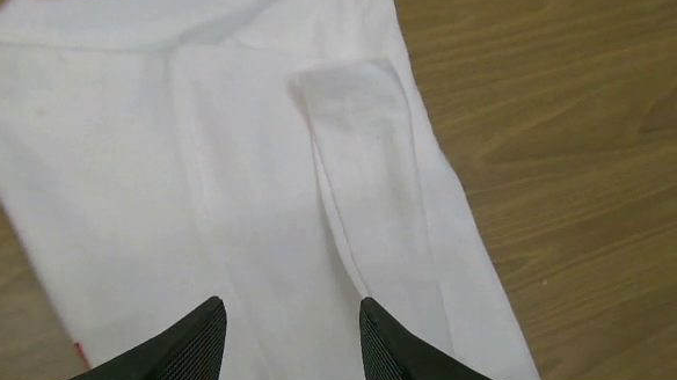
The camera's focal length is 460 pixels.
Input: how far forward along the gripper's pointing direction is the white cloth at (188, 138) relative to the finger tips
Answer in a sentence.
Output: Counting only the direction the gripper points, the white cloth at (188, 138) is ahead of the jaw tips by 12.2 centimeters.
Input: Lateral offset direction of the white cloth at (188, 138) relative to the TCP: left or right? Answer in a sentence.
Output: In the photo, the white cloth at (188, 138) is found to the left of the gripper.
